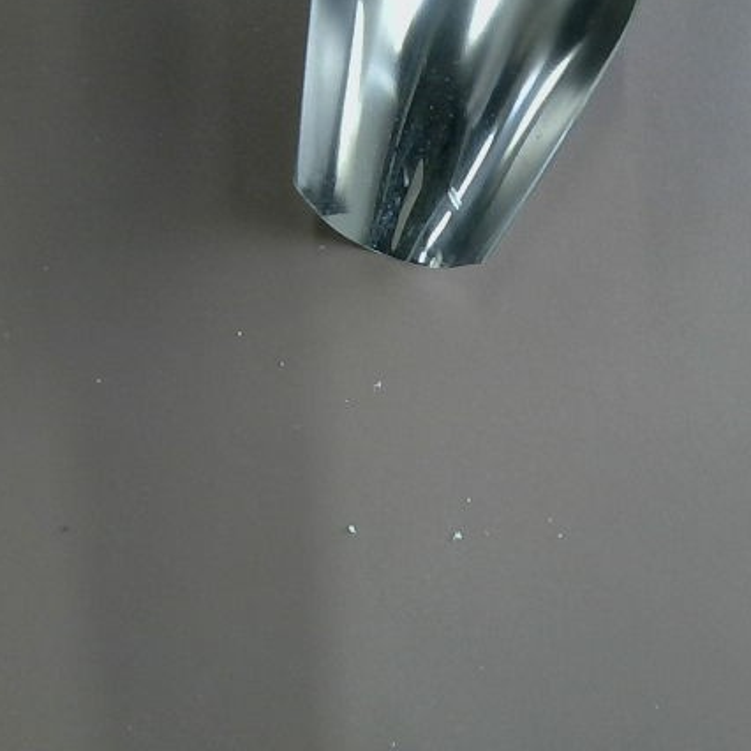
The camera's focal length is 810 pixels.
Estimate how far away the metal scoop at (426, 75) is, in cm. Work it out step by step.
Physical size ≈ 8.8 cm
Edges: (308, 65), (590, 90)
Size in pixels = √((590 − 308)² + (90 − 65)²) = 283 px
Distance from the camera = focal length × physical size / size in pixels = 810 × 8.8 / 283 = 25.2 cm
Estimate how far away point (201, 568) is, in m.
0.305
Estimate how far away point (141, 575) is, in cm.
30.5
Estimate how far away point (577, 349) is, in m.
0.296
